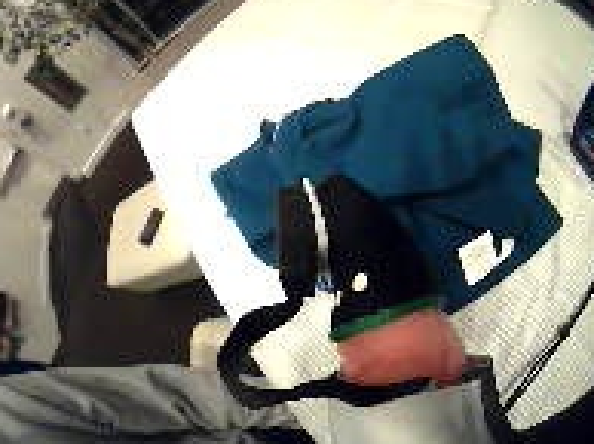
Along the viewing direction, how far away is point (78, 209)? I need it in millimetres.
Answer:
1941mm
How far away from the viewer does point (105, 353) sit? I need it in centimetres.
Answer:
112.2cm
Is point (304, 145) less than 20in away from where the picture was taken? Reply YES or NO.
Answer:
YES
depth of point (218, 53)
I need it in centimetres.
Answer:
53.6cm
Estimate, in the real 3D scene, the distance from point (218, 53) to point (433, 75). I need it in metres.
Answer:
0.577m
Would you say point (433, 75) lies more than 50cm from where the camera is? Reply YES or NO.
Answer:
NO
